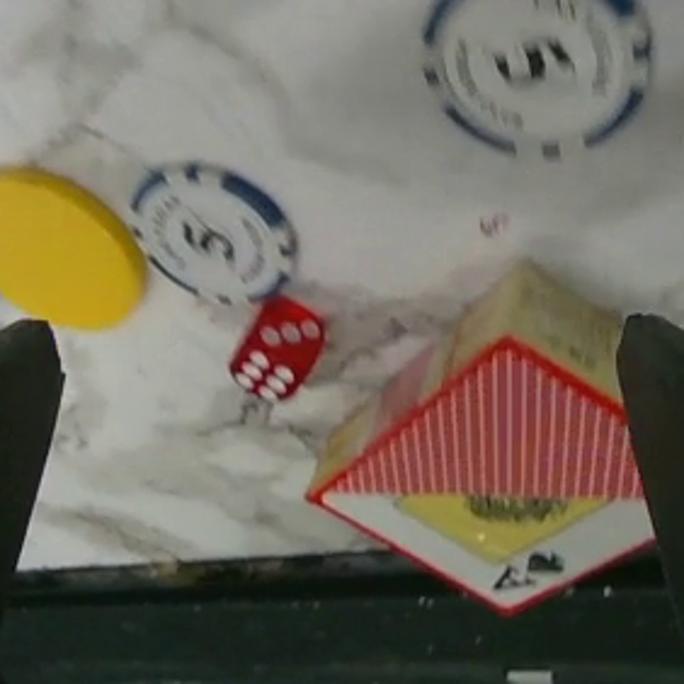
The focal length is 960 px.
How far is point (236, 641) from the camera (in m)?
0.370
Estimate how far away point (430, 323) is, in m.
0.221
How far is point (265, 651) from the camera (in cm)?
36.7
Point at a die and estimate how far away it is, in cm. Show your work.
Pixel: (277, 355)
Opposite edges: (253, 394), (306, 307)
Size in pixels = sqrt((306 - 253)**2 + (394 - 307)**2) = 102 px
Physical size ~ 2.4 cm
Depth = focal length * physical size / size in pixels = 960 * 2.4 / 102 = 22.6 cm
